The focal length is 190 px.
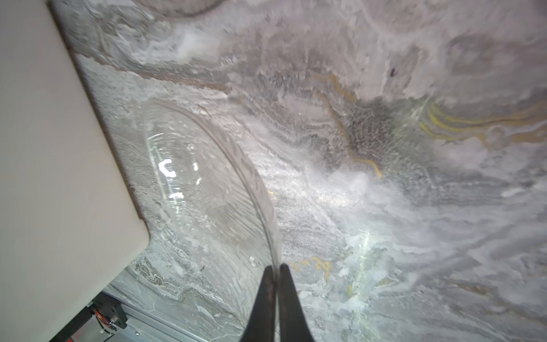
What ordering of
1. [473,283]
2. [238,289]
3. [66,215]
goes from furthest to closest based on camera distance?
[238,289]
[66,215]
[473,283]

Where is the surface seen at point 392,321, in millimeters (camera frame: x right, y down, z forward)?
(95, 118, 157)

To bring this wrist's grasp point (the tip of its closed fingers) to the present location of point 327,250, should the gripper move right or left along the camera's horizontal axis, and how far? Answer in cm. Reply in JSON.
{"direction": "right", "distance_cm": 4.2}

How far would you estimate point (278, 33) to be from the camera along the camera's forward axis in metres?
0.109

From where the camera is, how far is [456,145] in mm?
98

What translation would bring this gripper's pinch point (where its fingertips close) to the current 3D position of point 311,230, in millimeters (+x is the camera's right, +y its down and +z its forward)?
(29, -3, 56)

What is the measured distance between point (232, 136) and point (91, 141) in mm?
142

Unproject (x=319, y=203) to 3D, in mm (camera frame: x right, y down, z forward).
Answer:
(32, 25, 139)

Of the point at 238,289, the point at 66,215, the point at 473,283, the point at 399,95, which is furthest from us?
the point at 238,289

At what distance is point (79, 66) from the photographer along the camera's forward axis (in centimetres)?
17.1

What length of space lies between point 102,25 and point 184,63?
0.251ft

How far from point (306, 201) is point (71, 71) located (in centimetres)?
22.1

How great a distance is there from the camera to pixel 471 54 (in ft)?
0.280

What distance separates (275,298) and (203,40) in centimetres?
14.2

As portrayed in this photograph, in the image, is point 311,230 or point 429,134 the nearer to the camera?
point 429,134

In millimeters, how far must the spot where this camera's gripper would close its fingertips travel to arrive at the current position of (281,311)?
27

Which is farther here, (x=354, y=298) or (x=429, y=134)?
(x=354, y=298)

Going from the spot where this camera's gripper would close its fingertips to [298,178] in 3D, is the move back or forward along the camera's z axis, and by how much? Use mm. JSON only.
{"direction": "forward", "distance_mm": 44}

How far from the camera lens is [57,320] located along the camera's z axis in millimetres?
155

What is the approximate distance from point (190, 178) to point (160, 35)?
103 millimetres

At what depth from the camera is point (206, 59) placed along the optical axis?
129mm

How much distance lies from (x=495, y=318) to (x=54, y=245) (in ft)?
1.063

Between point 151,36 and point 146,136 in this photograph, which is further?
point 146,136

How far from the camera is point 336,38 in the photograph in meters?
0.100

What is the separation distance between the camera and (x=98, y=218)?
18.2 centimetres

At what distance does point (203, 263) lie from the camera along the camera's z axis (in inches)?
8.48

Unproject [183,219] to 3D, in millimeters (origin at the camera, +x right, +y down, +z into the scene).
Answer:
(-95, 51, 198)
